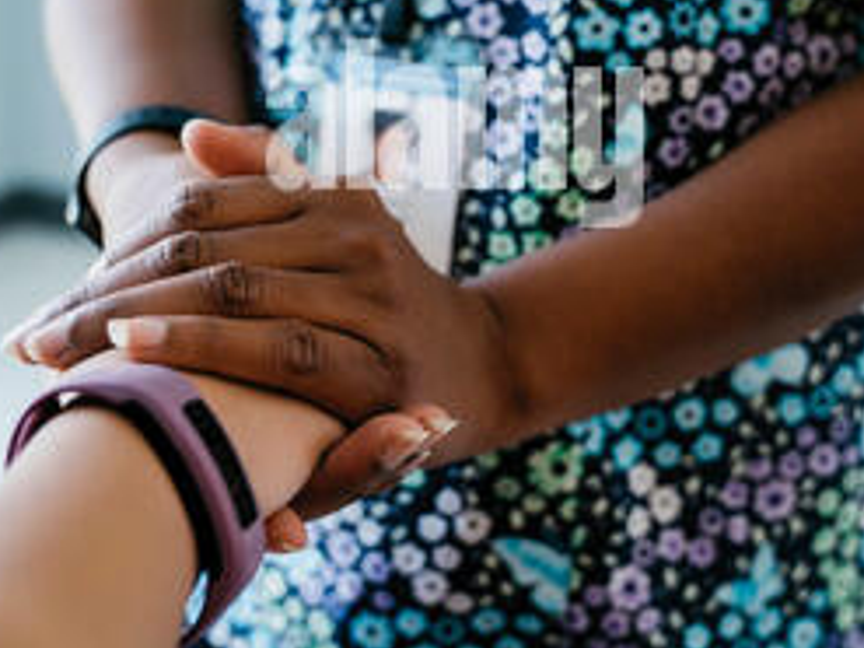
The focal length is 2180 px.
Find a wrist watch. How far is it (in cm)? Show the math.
Position in the image: (180, 460)
Endpoints: (96, 369), (257, 572)
Span in the image = sqrt((257 - 96)^2 + (572 - 369)^2) = 259 px
Real span ≈ 6.5 cm
Depth = focal length * real span / span in the image = 2180 * 6.5 / 259 = 54.7 cm
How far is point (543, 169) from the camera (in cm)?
68.6
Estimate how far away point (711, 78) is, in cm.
68.1
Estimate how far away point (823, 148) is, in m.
0.65
